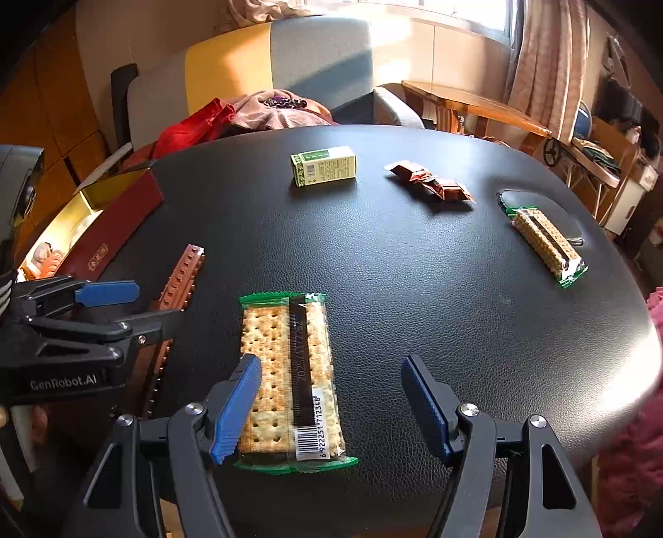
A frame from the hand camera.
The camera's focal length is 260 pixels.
Question: Can you tell if the cracker packet at (290, 373) is closer to the camera than the green carton at (324, 166)? Answer yes or no.
Answer: yes

Question: Depth of the point at (385, 262) from the viewer?
Answer: ~19.9 centimeters

Question: Find the distance between the point at (171, 118) and the camera.
Answer: ~75.2 centimeters

Question: Which would the camera see as farther away: the point at (231, 111) or the point at (160, 405)?
Answer: the point at (231, 111)

Question: What's the range from the camera to the point at (304, 482)?
Answer: ~10.9 centimeters

